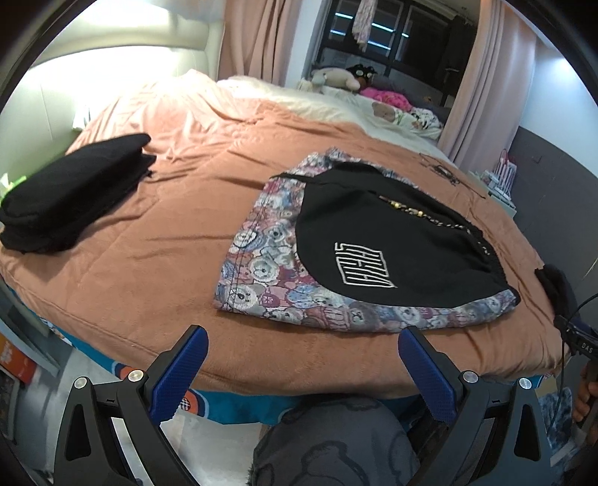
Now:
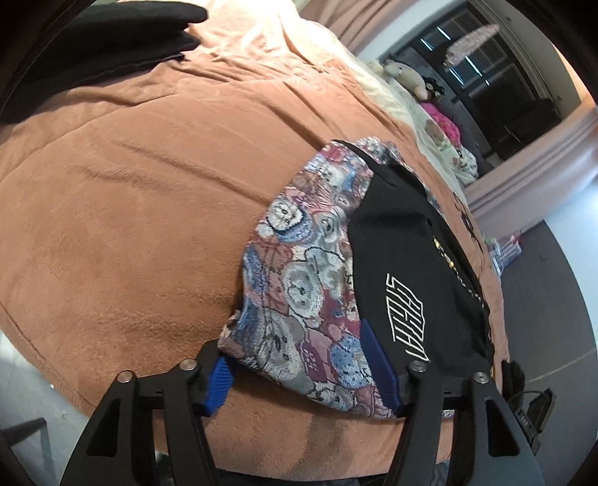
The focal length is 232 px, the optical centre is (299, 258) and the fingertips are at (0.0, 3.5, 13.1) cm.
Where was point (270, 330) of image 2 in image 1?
[233, 291]
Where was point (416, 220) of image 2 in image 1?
[357, 196]
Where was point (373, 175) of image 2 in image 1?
[305, 185]
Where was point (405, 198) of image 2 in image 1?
[338, 187]
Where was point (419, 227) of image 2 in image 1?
[363, 200]
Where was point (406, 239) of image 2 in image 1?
[353, 213]
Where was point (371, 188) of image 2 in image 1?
[306, 195]
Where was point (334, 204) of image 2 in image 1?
[279, 218]
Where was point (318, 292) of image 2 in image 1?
[275, 268]
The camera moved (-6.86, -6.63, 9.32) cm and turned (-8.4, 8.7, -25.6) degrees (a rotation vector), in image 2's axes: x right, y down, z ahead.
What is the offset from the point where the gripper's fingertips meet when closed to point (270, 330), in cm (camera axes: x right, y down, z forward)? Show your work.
Match in image 1: (233, 291)
Lens distortion: small
Corrected for the turn = (233, 291) rotated by (8.4, -8.7, 25.6) degrees = (193, 217)
Disparity in y = 217 - 330 = -113 px
Pixels from centre = 217 - 258 = -41 px
Depth = (focal length · move down - pixels from centre · move ahead) / disparity = (232 · (-6.63) - (-41) · 9.32) / (-113) = (-1538.16 - (-382.12)) / (-113) = -1156.04 / (-113) = 10.2 cm
Right of the camera ≈ -1.4 cm
Down from the camera ≈ 3.3 cm
From the fingertips = (right, down, depth) - fingertips = (-1.4, 3.3, 10.2) - (0.0, 3.5, 13.1) = (-1.4, -0.2, -2.9) cm
Between the fingers? maybe
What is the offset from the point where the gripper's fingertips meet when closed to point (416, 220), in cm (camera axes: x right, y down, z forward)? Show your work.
Match in image 1: (357, 196)
Lens distortion: too large to triangulate
Depth by eye ≈ 27.9 cm
Right of the camera ≈ 15.5 cm
Down from the camera ≈ -5.1 cm
From the fingertips = (right, down, depth) - fingertips = (15.5, -5.1, 27.9) - (0.0, 3.5, 13.1) = (15.5, -8.6, 14.8) cm
Between the fingers? no
